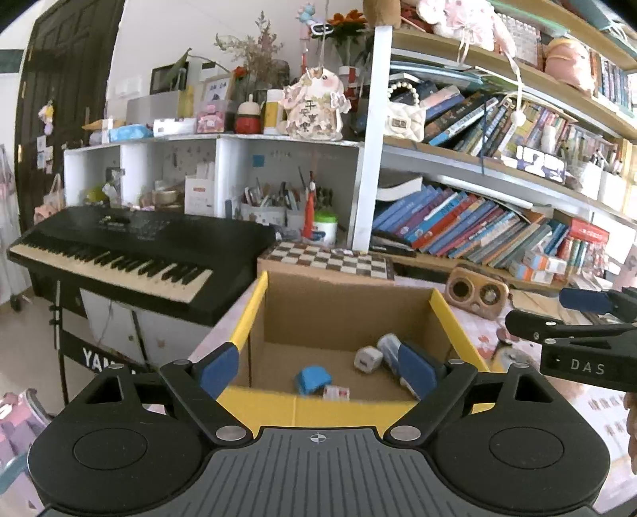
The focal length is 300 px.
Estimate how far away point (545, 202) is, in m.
0.72
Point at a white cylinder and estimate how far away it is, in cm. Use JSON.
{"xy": [389, 347], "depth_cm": 38.7}
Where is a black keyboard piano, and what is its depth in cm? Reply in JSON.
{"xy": [131, 255], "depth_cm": 60.6}
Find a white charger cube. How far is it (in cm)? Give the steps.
Location: (367, 359)
Opposite edges: (355, 353), (380, 365)
Size in the image = √((380 − 355)² + (365 − 353)²) = 28 px
Actual size ≈ 3.7 cm
Distance from the camera = focal length × actual size / size in the image = 300 × 3.7 / 28 = 39.6 cm
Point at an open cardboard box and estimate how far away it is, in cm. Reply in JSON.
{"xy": [450, 320], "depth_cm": 31.9}
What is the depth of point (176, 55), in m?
0.81
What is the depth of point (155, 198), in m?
0.89
